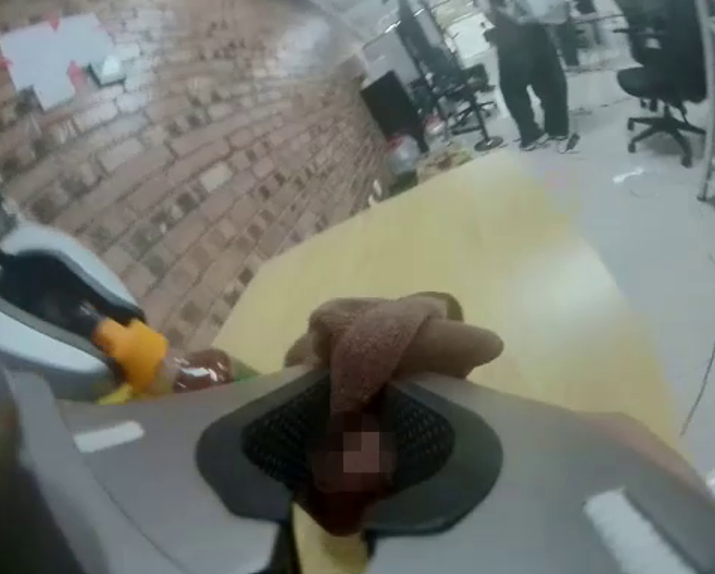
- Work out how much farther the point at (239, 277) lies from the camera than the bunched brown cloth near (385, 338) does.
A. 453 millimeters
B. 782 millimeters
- A
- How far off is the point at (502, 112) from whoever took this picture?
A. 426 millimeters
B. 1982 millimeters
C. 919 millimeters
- B
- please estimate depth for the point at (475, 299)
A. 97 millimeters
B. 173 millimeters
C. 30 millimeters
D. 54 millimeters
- B
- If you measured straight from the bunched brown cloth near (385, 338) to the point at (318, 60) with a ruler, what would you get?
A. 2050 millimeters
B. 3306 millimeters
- A
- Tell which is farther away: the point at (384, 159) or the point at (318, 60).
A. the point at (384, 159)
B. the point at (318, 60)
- A
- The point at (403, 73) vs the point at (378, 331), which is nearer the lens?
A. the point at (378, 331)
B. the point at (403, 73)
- A
